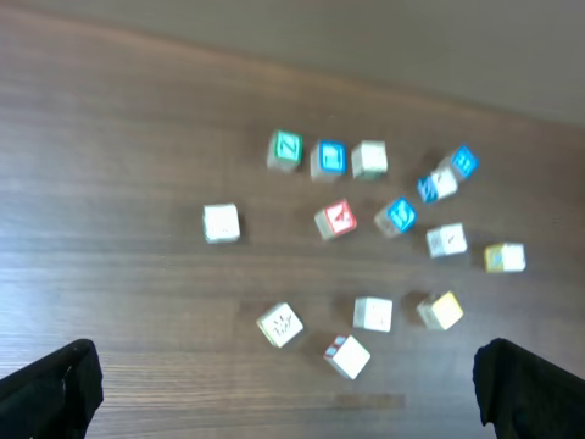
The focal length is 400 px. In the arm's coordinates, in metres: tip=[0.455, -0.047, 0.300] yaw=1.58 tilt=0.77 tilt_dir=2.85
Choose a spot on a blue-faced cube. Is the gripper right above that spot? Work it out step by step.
Blue-faced cube: pixel (395, 218)
Where the gripper would land: (205, 338)
Error right in the picture ≈ 0.196 m
Error up in the picture ≈ 0.129 m
Picture right, in the arm's axes = (cos(yaw), sin(yaw)) = (cos(1.58), sin(1.58)) = (-0.009, 1.000)
Picture up, in the arm's axes = (-sin(yaw), cos(yaw)) = (-1.000, -0.009)
Move = error right × picture right + error up × picture up = 0.196 × (-0.009, 1.000) + 0.129 × (-1.000, -0.009) = (-0.131, 0.195) m
Target = tip + move = (0.455, -0.047) + (-0.131, 0.195) = (0.324, 0.148) m
Distance to move = √((-0.131)² + 0.195²) = 0.235 m
Lined up (within 0.02 m)? 0.235 ≥ 0.02, so no
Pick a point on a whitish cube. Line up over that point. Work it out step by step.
Whitish cube: pixel (278, 323)
Where the gripper would land: (205, 338)
Error right in the picture ≈ 0.065 m
Error up in the picture ≈ 0.014 m
Picture right, in the arm's axes = (cos(yaw), sin(yaw)) = (cos(1.58), sin(1.58)) = (-0.009, 1.000)
Picture up, in the arm's axes = (-sin(yaw), cos(yaw)) = (-1.000, -0.009)
Move = error right × picture right + error up × picture up = 0.065 × (-0.009, 1.000) + 0.014 × (-1.000, -0.009) = (-0.015, 0.065) m
Target = tip + move = (0.455, -0.047) + (-0.015, 0.065) = (0.440, 0.018) m
Distance to move = √((-0.015)² + 0.065²) = 0.067 m
Lined up to begin with (within 0.02 m)? 0.067 ≥ 0.02, so no
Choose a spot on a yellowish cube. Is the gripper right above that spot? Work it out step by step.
Yellowish cube: pixel (441, 311)
Where the gripper would land: (205, 338)
Error right in the picture ≈ 0.247 m
Error up in the picture ≈ 0.030 m
Picture right, in the arm's axes = (cos(yaw), sin(yaw)) = (cos(1.58), sin(1.58)) = (-0.009, 1.000)
Picture up, in the arm's axes = (-sin(yaw), cos(yaw)) = (-1.000, -0.009)
Move = error right × picture right + error up × picture up = 0.247 × (-0.009, 1.000) + 0.030 × (-1.000, -0.009) = (-0.032, 0.247) m
Target = tip + move = (0.455, -0.047) + (-0.032, 0.247) = (0.423, 0.200) m
Distance to move = √((-0.032)² + 0.247²) = 0.249 m
Lined up (within 0.02 m)? 0.249 ≥ 0.02, so no
